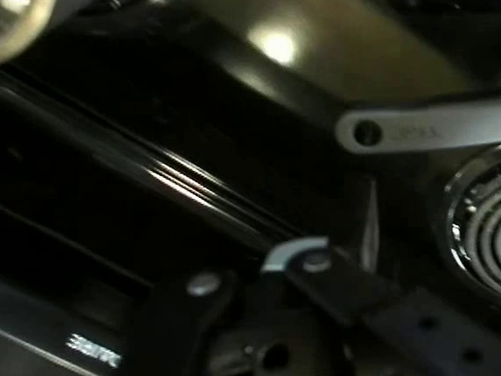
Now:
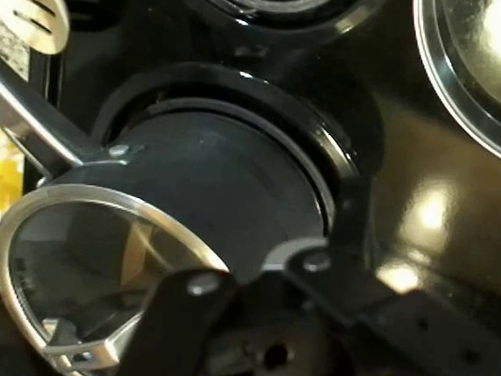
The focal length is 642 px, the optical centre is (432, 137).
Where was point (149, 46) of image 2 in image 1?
out of view
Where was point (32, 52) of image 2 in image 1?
out of view
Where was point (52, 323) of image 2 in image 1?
out of view
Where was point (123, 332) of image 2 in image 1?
out of view
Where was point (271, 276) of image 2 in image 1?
on the gripper
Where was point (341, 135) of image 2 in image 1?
out of view
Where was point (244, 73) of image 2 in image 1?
out of view
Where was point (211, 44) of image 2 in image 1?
out of view
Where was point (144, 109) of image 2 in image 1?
out of view
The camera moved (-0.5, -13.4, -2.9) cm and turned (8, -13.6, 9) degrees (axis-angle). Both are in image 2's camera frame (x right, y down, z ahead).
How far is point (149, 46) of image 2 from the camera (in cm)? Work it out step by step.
Match in image 1: out of view, so can't triangulate
Depth ≈ 45.4 cm
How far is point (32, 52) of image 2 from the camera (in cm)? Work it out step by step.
Match in image 1: out of view, so can't triangulate
Depth ≈ 46.2 cm
